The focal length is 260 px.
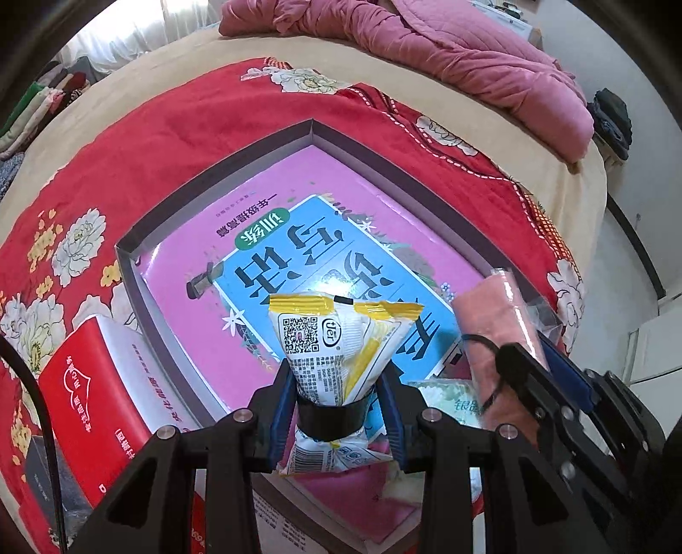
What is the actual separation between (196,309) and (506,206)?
1.028 feet

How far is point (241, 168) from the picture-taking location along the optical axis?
0.694 ft

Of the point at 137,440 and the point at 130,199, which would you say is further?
the point at 130,199

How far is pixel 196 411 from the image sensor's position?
0.409ft

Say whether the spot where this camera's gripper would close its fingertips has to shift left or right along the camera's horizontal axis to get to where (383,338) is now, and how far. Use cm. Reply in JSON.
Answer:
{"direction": "right", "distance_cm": 1.9}

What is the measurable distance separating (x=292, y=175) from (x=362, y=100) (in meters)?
0.177

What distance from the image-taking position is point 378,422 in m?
0.153

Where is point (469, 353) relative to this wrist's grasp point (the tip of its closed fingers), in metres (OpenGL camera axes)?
(0.073, 0.003, -0.001)

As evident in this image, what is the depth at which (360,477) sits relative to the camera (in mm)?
138

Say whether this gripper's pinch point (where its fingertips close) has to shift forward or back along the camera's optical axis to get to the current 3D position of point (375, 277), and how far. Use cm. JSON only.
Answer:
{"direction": "forward", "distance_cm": 6.0}

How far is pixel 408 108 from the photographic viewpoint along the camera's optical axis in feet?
0.873

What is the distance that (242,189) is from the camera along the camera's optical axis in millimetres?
214

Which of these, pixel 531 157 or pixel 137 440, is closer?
pixel 137 440

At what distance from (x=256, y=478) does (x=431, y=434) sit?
11.0cm

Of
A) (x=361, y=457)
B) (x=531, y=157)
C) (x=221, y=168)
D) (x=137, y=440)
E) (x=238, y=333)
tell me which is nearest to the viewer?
(x=137, y=440)

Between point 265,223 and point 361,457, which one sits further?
point 265,223

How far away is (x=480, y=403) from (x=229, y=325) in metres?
0.167

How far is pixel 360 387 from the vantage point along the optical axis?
10.4 cm

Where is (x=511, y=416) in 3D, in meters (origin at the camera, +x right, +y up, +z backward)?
(0.089, -0.062, -0.103)

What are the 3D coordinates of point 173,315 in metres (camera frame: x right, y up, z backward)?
(-0.124, -0.014, -0.169)

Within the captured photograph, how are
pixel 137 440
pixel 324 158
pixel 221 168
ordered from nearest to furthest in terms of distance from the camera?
pixel 137 440 < pixel 221 168 < pixel 324 158

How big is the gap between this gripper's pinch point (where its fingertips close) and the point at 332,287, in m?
0.069

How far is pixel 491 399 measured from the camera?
11.5cm

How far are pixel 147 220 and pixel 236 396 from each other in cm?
16.2

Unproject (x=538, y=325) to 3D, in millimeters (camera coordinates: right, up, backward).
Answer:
(170, -24, -174)

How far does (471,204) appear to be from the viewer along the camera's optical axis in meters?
0.215

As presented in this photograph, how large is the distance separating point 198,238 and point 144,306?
72mm
